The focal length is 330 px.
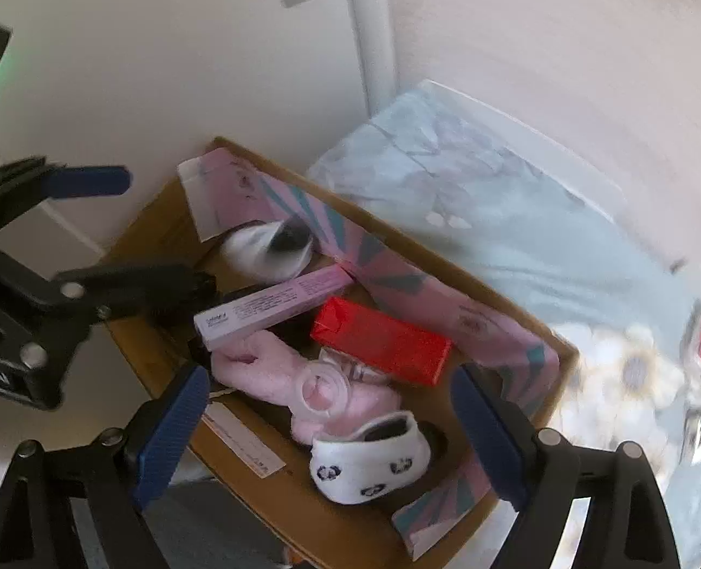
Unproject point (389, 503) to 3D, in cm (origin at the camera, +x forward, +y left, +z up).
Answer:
(19.2, -3.0, -15.3)

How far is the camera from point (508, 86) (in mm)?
280

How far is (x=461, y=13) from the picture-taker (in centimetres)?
24.2

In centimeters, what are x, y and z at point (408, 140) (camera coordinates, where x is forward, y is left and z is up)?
(33.3, -6.5, 15.7)

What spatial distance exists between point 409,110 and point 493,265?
20.9 cm

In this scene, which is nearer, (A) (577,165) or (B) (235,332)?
(B) (235,332)

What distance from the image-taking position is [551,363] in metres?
0.154

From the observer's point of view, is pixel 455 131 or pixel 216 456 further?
pixel 455 131

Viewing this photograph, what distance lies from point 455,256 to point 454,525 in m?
0.217

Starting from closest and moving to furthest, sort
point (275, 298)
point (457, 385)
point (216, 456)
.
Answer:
point (457, 385), point (216, 456), point (275, 298)

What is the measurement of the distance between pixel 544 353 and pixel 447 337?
69mm

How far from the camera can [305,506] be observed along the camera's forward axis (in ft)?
0.511

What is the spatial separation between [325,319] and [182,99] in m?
0.212

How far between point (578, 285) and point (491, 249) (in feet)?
0.315

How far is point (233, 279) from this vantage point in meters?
0.282

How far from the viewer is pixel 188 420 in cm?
9.1

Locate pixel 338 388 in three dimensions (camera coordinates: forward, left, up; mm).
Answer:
(190, 7, -63)

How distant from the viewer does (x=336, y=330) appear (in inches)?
7.93

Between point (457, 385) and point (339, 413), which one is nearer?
point (457, 385)

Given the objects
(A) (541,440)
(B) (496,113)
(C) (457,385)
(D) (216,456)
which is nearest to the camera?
(A) (541,440)

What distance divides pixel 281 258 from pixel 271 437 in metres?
0.133

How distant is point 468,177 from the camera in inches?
12.32

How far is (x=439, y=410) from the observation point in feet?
0.690
